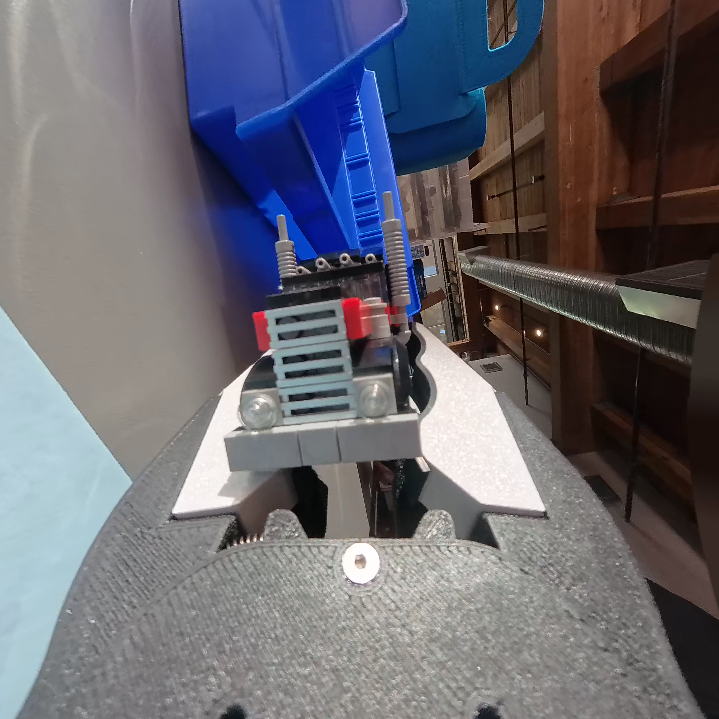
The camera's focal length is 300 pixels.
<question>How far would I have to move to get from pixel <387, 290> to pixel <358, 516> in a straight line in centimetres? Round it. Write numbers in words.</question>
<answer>Twenty-eight centimetres.</answer>
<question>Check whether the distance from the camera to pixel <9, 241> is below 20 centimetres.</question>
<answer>Yep.</answer>
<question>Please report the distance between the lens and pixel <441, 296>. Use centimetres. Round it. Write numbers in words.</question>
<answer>One hundred eighty-nine centimetres.</answer>
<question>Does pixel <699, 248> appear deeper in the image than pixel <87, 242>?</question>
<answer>Yep.</answer>
